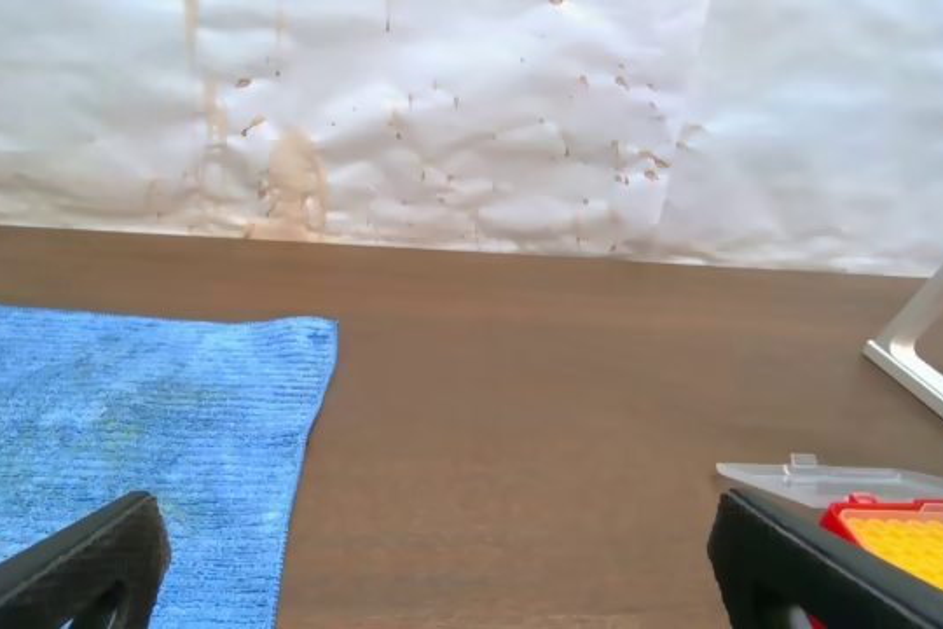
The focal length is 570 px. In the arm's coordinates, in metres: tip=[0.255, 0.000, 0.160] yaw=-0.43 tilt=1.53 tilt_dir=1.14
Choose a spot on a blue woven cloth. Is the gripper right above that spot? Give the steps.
Blue woven cloth: at (55, 409)
Where the gripper would land: below the image
Gap right in the image ≈ -0.234 m
Gap up in the image ≈ 0.198 m
Image right, in the arm's axes = (cos(yaw), sin(yaw)) = (cos(-0.43), sin(-0.43)) = (0.909, -0.417)
Image up, in the arm's axes = (-sin(yaw), cos(yaw)) = (0.417, 0.909)
Move = gap right * image right + gap up * image up = -0.234 * (0.909, -0.417) + 0.198 * (0.417, 0.909) = (-0.130, 0.278) m
Target = tip + move = (0.255, 0.000) + (-0.130, 0.278) = (0.125, 0.278) m
Length of the move = sqrt((-0.130)^2 + 0.278^2) = 0.307 m
Lined up (within 0.02 m)? 0.307 >= 0.02, so no
